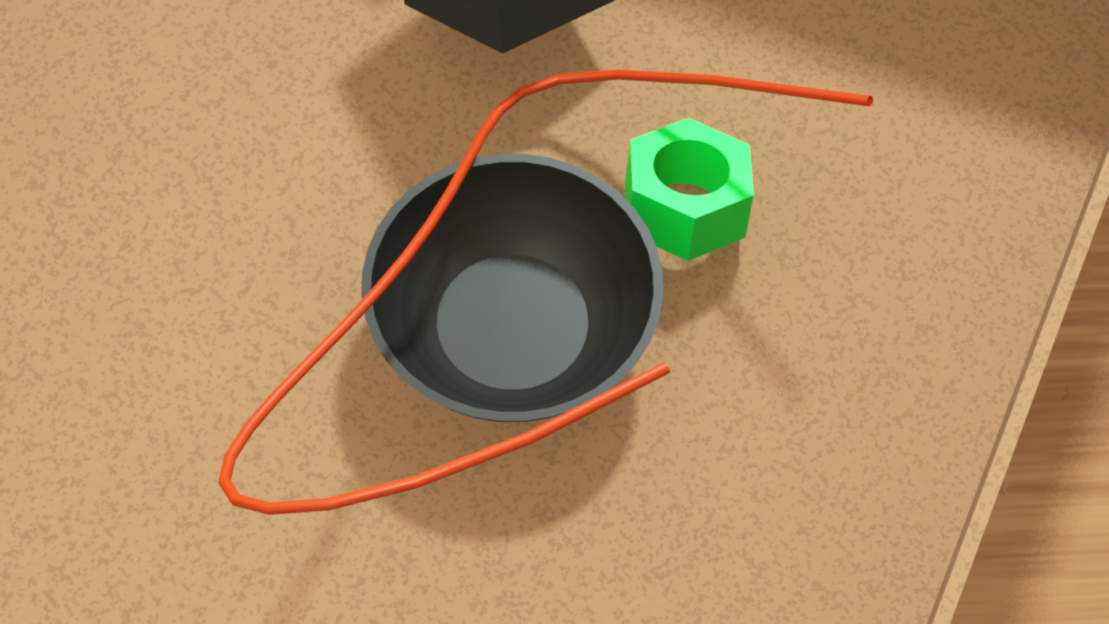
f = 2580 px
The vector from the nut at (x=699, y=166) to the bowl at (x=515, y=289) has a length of 73 millimetres.
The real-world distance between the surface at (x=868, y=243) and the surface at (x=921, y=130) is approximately 47 millimetres.
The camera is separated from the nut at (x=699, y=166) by 839 millimetres.
